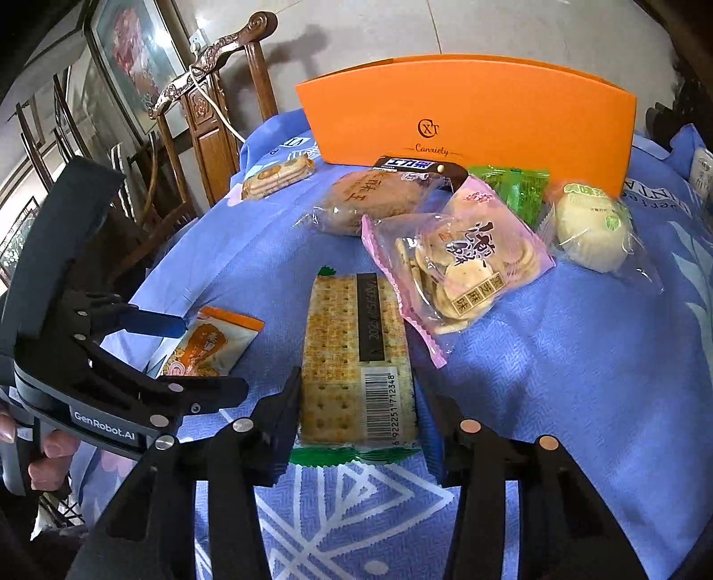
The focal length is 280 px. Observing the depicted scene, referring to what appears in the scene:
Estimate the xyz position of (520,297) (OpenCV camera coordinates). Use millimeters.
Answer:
(92, -3, 136)

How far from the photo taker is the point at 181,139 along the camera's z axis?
0.82 metres

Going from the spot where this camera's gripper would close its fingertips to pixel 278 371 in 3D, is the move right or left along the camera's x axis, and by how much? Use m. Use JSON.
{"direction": "left", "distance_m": 0.046}

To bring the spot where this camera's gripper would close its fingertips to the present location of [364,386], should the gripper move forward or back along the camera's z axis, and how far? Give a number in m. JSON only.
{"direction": "back", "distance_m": 0.022}

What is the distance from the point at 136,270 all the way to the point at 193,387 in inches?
34.43

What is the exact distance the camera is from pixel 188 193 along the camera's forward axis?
780mm

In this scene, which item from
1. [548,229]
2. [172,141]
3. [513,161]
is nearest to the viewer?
[548,229]

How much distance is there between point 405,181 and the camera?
185mm

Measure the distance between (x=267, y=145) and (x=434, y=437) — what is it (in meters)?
0.53

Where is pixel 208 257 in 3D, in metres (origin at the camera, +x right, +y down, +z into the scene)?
(-0.158, -0.048, 0.255)

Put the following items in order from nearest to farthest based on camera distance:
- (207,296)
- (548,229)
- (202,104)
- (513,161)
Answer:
(548,229)
(513,161)
(207,296)
(202,104)

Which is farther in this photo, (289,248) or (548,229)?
(289,248)

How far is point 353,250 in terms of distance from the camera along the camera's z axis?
197mm

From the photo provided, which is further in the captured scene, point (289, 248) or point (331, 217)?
point (289, 248)

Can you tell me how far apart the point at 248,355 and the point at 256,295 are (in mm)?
52

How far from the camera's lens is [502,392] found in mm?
109

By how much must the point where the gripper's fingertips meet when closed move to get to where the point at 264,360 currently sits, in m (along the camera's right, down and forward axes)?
(-0.058, -0.003, 0.026)

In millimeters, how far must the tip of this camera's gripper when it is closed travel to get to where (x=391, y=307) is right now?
38

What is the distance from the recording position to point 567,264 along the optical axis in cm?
13.9

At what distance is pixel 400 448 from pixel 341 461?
0.03 meters

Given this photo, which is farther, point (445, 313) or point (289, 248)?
point (289, 248)

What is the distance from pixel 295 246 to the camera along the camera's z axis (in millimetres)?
219

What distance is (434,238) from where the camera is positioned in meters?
0.13

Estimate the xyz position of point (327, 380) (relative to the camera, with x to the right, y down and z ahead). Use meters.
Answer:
(-0.013, 0.031, 0.110)

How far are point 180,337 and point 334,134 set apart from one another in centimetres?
26.0

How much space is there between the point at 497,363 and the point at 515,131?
16.8 centimetres

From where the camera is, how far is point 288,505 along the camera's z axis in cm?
9.8
